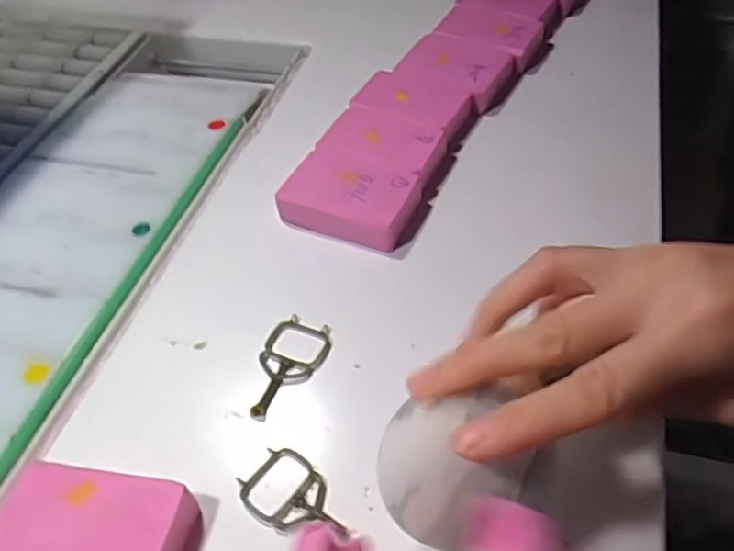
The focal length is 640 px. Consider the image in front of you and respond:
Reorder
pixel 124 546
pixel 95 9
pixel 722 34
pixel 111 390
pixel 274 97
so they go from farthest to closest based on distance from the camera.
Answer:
1. pixel 722 34
2. pixel 95 9
3. pixel 274 97
4. pixel 111 390
5. pixel 124 546

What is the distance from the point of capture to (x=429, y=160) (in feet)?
1.190

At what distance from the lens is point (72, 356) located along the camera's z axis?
30.8 centimetres

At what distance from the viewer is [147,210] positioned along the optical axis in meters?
0.368

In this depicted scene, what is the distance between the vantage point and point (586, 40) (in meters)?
0.456

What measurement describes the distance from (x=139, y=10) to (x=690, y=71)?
2.014 feet

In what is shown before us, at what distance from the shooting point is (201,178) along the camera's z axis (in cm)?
39.2

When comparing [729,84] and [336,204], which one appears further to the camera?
[729,84]

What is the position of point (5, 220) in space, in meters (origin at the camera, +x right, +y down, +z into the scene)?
(-0.206, -0.031, 0.376)

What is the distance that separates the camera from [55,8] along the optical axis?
0.558 metres

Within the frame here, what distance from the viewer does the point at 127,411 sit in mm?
310

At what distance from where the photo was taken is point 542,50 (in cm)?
45.3

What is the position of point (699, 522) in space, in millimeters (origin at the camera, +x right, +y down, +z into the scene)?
(172, 127, 318)

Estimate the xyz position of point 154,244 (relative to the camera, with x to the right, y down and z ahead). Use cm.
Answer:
(-11.6, -1.7, 35.8)

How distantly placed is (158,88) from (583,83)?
30.2cm

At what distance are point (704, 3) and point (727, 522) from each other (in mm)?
586

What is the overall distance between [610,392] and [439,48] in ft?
1.071

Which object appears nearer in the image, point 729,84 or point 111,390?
point 111,390

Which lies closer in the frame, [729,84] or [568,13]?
[568,13]

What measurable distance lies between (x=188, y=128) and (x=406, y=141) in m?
0.149

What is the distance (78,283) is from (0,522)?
128 millimetres

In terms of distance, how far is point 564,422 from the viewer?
0.178 meters

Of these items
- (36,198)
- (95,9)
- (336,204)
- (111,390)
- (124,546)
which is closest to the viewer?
(124,546)
